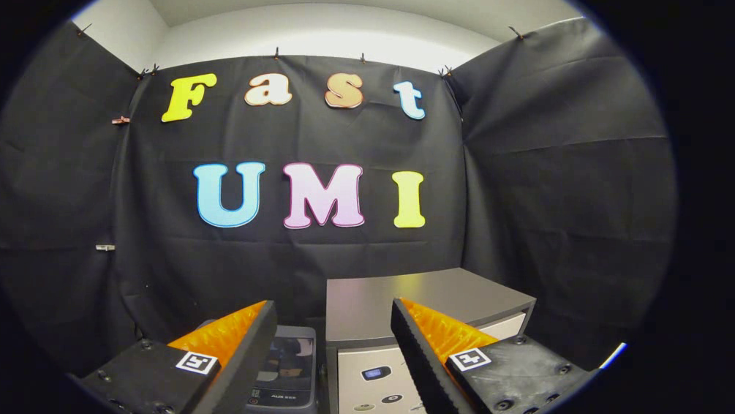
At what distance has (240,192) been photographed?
89.8 cm

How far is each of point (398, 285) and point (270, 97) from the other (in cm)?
108.4

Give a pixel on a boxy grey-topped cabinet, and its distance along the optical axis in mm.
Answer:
[418, 295], 466 mm

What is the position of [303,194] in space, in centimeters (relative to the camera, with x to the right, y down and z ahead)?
(-26.8, -5.9, 98.8)

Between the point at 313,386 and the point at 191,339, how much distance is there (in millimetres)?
479

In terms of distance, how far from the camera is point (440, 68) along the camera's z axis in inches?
49.10

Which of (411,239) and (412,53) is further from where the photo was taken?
(412,53)

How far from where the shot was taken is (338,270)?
99.2 centimetres

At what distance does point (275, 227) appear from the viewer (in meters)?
0.93

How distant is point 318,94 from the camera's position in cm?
106.3

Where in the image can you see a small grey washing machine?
(286, 389)

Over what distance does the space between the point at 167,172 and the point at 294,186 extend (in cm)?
60.8

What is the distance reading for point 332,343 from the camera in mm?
296

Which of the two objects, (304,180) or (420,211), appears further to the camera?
(420,211)

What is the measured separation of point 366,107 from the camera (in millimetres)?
1126

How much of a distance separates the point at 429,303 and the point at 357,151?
2.834ft

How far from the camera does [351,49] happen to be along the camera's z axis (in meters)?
1.14

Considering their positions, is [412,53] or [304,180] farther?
[412,53]

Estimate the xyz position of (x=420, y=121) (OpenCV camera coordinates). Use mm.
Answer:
(295, -521, 1198)
